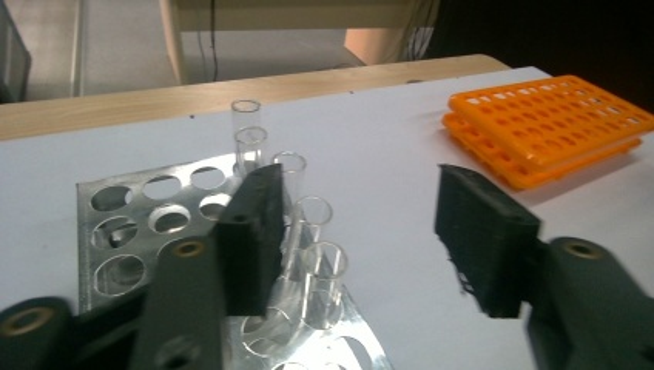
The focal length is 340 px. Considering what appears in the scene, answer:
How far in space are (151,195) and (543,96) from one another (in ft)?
1.431

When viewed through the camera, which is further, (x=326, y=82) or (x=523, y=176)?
(x=326, y=82)

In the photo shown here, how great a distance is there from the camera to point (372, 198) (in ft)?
0.982

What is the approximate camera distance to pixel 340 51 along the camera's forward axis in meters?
2.264

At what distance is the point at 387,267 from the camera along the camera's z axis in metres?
0.247

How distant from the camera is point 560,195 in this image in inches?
13.51

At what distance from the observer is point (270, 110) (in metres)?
0.380

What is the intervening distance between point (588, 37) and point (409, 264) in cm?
120.1

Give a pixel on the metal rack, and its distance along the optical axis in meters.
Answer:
[122,224], 0.155 meters

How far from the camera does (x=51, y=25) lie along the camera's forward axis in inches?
78.76

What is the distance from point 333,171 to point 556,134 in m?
0.228

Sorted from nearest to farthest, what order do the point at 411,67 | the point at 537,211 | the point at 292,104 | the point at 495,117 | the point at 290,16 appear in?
the point at 537,211, the point at 495,117, the point at 292,104, the point at 411,67, the point at 290,16

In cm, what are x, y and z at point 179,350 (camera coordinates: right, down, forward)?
(-2.1, 2.3, 4.7)

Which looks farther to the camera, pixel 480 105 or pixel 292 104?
pixel 292 104

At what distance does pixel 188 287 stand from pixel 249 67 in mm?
2025

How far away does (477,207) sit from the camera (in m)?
0.082

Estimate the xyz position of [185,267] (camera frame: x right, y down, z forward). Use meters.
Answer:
(-0.027, 0.016, 0.065)

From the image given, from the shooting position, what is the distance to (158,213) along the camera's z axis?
16.2cm
